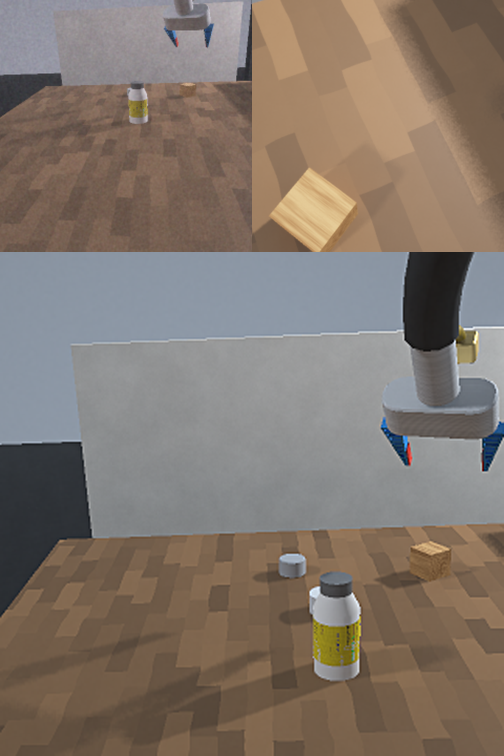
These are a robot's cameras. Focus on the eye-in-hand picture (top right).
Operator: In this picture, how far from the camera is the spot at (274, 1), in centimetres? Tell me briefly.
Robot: Seen from the camera, the spot at (274, 1) lies at a depth of 33.0 cm.
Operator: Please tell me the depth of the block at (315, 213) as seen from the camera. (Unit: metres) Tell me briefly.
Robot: From the lens, the block at (315, 213) is about 0.232 m away.
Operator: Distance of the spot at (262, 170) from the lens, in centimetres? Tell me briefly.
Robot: The spot at (262, 170) has a depth from the camera of 27.6 cm.
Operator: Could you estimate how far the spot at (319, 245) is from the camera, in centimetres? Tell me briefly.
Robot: The depth of the spot at (319, 245) is 22.6 cm.
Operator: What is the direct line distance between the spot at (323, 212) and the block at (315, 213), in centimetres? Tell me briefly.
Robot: From the spot at (323, 212) to the block at (315, 213) it is 0.4 cm.
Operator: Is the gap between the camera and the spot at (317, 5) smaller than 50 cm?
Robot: yes
